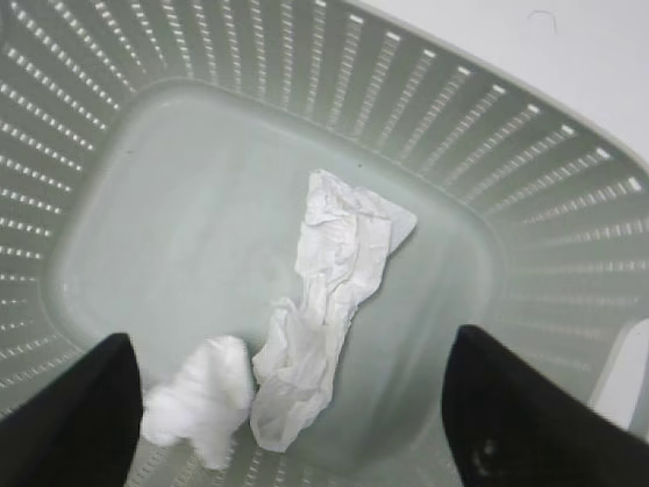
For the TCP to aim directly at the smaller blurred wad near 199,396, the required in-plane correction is 3.6 centimetres left and 6.9 centimetres down.
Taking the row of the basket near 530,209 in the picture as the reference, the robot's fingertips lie below it.
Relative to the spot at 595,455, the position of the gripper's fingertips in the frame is higher.
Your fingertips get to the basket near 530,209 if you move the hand 9.0 centimetres right, 0.1 centimetres up and 9.9 centimetres forward.
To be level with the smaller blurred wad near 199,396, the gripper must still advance 8.3 centimetres.
